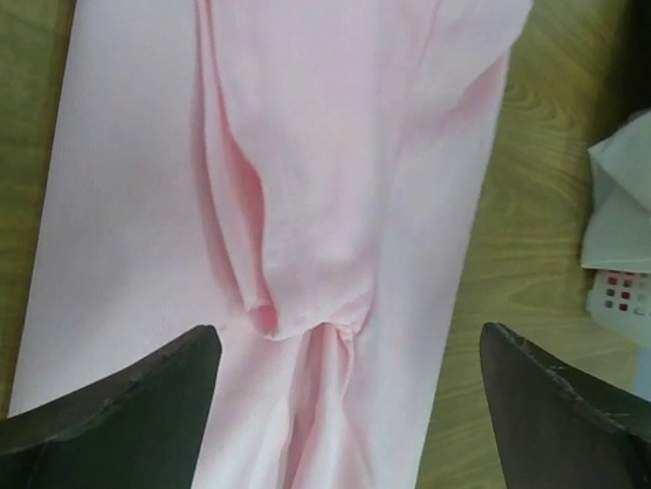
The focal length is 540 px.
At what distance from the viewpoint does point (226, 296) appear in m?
0.191

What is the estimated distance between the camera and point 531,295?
1.288 ft

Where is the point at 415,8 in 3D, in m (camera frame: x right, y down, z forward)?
(0.040, -0.105, 0.241)

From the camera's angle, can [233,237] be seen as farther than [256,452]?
No

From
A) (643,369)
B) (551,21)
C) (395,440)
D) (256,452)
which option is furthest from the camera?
(643,369)

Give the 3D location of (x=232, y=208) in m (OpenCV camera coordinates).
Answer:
(-0.032, -0.012, 0.185)

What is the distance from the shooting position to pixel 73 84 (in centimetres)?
15.3

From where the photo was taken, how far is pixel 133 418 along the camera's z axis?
9.3 centimetres

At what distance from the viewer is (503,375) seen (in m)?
0.125

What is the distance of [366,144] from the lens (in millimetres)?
226

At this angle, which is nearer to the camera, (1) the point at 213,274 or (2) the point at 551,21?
(1) the point at 213,274

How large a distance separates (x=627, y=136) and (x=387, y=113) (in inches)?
11.01

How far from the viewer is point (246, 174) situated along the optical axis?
188 millimetres

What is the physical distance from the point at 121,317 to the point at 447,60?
0.190 m

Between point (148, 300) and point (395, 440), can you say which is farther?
point (395, 440)

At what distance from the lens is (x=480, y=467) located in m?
0.374

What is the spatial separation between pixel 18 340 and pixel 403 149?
0.169 m

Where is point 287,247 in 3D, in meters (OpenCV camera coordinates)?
(-0.014, 0.001, 0.196)

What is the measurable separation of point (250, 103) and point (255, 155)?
17 millimetres

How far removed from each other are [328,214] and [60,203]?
9.4cm

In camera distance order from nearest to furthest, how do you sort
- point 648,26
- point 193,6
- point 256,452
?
point 193,6, point 256,452, point 648,26

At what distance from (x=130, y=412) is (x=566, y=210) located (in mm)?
401

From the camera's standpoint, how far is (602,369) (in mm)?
550
